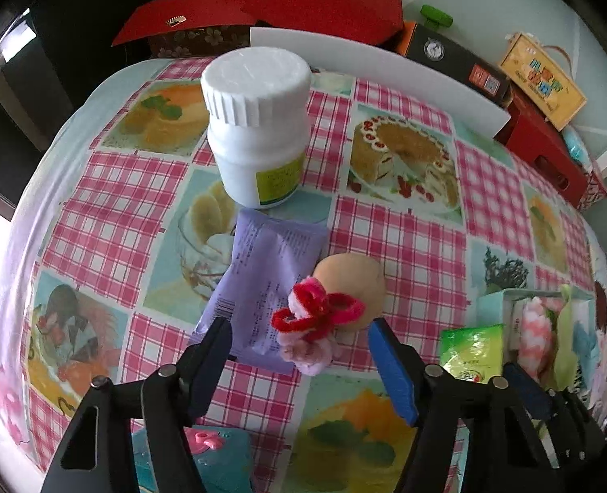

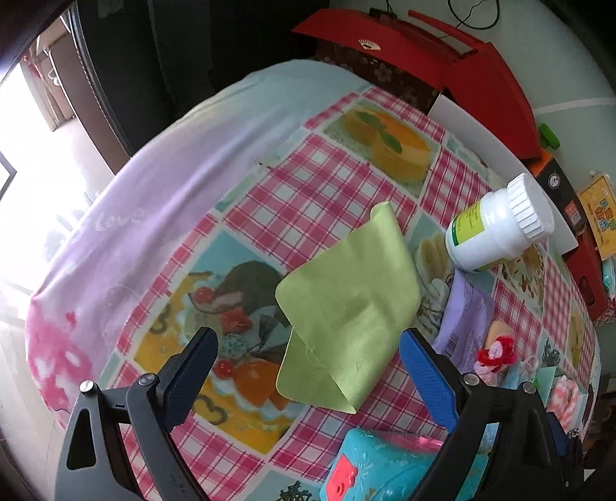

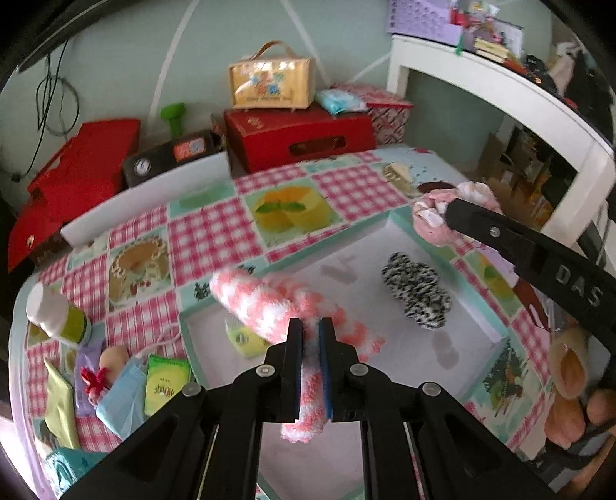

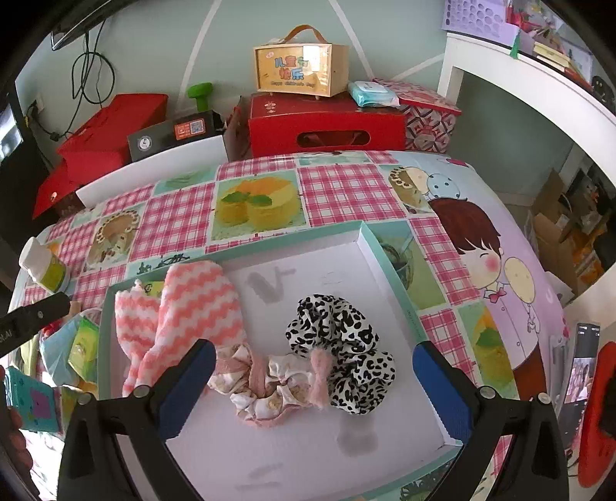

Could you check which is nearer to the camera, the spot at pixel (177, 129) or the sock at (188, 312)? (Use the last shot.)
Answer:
The sock at (188, 312).
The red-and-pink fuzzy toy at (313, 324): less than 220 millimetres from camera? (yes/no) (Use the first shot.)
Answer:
Yes.
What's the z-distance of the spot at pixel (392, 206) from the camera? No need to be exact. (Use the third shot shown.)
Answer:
~353 millimetres.
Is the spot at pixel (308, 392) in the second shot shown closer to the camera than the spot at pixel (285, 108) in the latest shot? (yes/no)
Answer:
Yes.
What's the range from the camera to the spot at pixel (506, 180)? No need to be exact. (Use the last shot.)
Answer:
~843 millimetres.
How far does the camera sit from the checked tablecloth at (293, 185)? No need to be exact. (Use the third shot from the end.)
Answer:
~183 millimetres.
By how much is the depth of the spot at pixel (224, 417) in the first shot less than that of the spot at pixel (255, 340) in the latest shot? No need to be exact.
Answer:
70 millimetres.
